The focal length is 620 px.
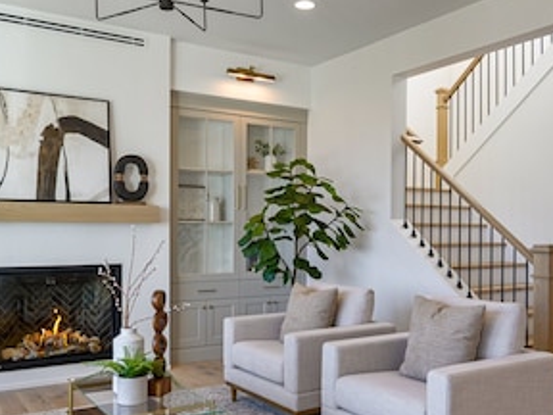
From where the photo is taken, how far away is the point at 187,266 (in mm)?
6047

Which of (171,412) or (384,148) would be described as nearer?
(171,412)

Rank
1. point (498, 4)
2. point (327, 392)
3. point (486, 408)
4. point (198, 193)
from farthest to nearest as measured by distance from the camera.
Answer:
point (198, 193)
point (498, 4)
point (327, 392)
point (486, 408)

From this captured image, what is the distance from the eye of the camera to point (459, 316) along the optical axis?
3206mm

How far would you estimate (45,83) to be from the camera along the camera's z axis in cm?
525

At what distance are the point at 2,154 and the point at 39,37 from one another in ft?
3.29

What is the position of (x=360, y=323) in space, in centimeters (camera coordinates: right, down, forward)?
(59, 82, 426)

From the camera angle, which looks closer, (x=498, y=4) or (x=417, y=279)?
(x=498, y=4)

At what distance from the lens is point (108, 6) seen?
5138 mm

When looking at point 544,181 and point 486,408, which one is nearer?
point 486,408

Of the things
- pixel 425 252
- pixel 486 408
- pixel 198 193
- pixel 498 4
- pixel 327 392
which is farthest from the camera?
pixel 198 193

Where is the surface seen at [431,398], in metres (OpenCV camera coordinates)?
(0.72, 0.89, 2.77)

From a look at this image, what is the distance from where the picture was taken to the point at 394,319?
5473mm

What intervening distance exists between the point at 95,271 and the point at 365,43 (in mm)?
3191

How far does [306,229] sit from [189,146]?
1.49 metres

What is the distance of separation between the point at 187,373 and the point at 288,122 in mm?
2810

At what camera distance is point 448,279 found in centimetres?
506

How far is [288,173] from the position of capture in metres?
5.78

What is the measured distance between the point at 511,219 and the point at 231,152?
9.63ft

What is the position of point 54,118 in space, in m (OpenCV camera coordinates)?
(-1.78, -0.71, 5.24)

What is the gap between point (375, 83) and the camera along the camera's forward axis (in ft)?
18.9

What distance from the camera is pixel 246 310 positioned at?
6.30 meters

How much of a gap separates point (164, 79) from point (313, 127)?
1715 millimetres
